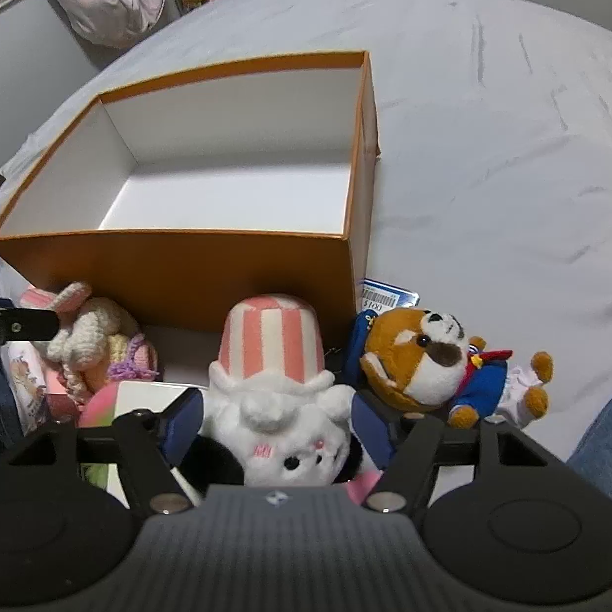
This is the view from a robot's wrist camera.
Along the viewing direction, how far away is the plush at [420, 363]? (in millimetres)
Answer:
I'd say 197 millimetres.
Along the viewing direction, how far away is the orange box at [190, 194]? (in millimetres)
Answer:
I'd say 380 millimetres.
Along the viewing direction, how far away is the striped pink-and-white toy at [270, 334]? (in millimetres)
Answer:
I'd say 191 millimetres.
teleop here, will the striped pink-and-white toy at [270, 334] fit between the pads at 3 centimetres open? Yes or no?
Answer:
No.
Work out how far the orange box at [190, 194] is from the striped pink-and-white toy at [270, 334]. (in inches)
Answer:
Roughly 9.8 inches in a straight line.
